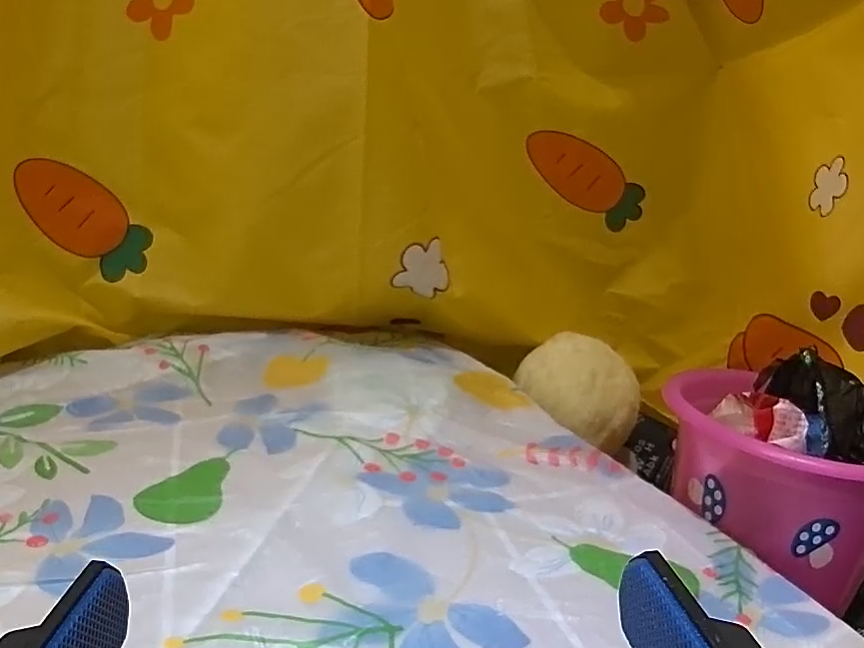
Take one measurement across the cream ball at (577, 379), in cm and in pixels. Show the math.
Real size ≈ 13.5 cm
Endpoints: (537, 346), (635, 426)
Apparent size = √((635 - 537)² + (426 - 346)²) = 127 px
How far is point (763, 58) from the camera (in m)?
0.529
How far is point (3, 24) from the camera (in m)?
0.392
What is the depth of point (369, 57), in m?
0.461
